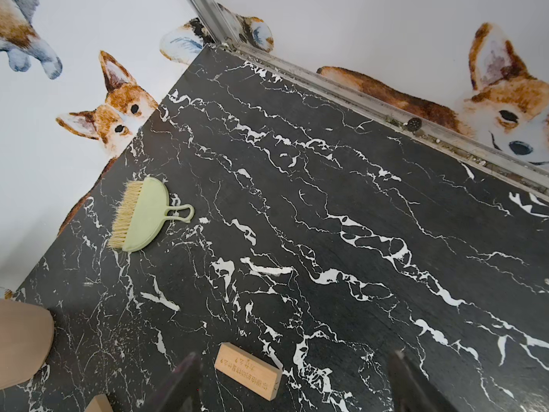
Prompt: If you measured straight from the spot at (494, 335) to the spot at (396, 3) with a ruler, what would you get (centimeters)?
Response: 29.8 centimeters

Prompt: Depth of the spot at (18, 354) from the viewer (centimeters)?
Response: 40.3 centimeters

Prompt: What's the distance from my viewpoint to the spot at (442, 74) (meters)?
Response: 0.267 meters

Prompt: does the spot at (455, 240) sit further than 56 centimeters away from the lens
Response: no

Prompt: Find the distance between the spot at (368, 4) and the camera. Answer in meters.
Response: 0.274 meters

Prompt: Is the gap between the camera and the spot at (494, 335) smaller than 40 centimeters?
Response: yes

